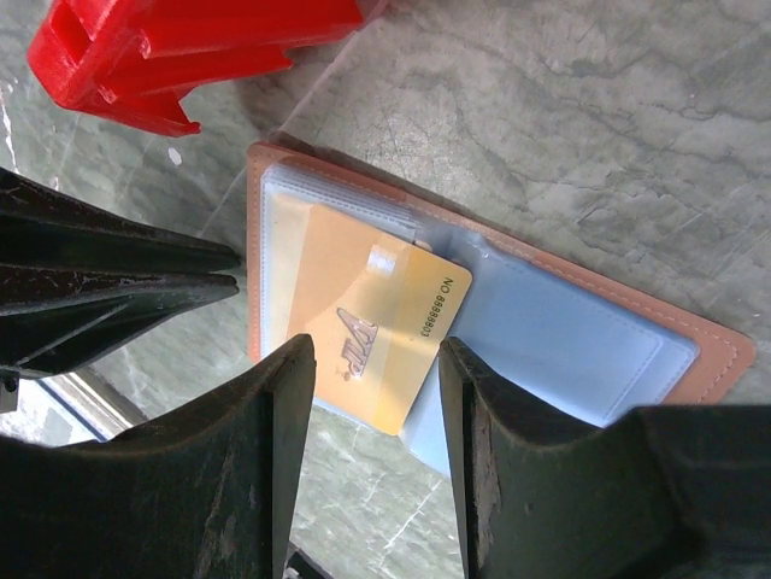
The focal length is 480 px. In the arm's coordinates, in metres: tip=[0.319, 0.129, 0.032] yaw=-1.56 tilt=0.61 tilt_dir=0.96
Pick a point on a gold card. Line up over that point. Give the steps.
Gold card: at (376, 300)
Where the gripper would land: (399, 324)
Gap right in the picture ≈ -0.008 m
Gap up in the picture ≈ 0.007 m
Picture right, in the arm's axes = (cos(yaw), sin(yaw)) = (cos(-1.56), sin(-1.56)) = (0.011, -1.000)
Picture up, in the arm's axes = (-sin(yaw), cos(yaw)) = (1.000, 0.011)
Move = gap right × picture right + gap up × picture up = -0.008 × (0.011, -1.000) + 0.007 × (1.000, 0.011) = (0.007, 0.008) m
Target = tip + move = (0.319, 0.129) + (0.007, 0.008) = (0.326, 0.137) m
Length of the move = √(0.007² + 0.008²) = 0.011 m
Already lined up (within 0.02 m)? 0.011 < 0.02, so yes
